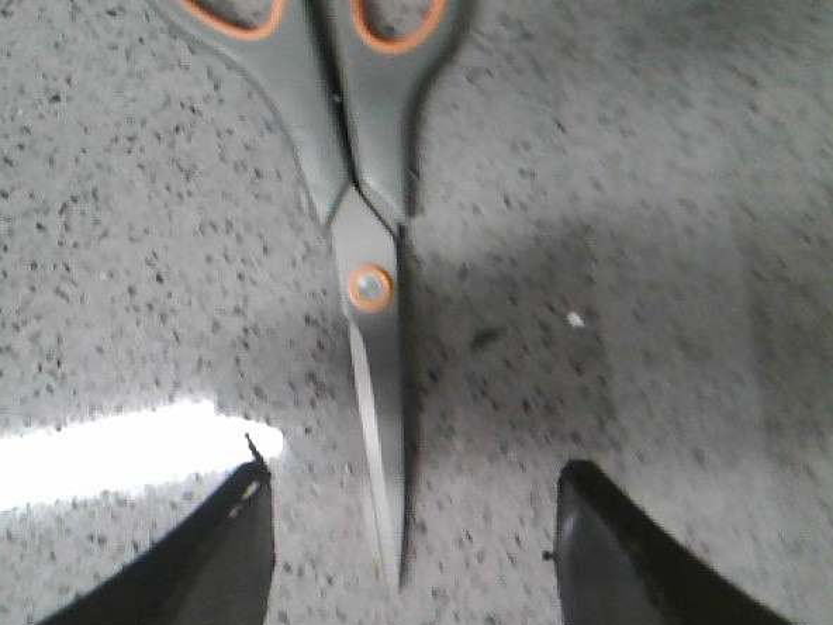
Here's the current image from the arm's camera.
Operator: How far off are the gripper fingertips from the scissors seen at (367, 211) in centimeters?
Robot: 7.8
